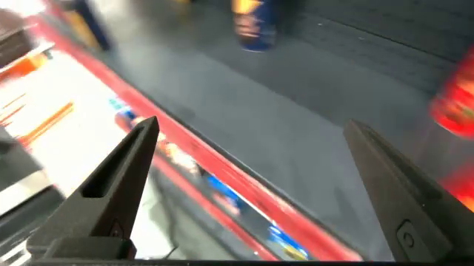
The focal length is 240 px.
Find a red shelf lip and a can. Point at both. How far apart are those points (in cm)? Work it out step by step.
Red shelf lip: pixel (328, 250), depth: about 28.1 cm
Can: pixel (254, 14), depth: about 40.7 cm
Difference in the image plane: about 34.6 cm
Depth difference = 40.7 - 28.1 = 12.6 cm
Distance = sqrt(difference in the image plane^2 + depth difference^2) = sqrt(34.6^2 + 12.6^2) = 36.8 cm
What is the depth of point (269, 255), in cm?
59.4
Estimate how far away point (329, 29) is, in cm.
44.4
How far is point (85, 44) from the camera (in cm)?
48.3
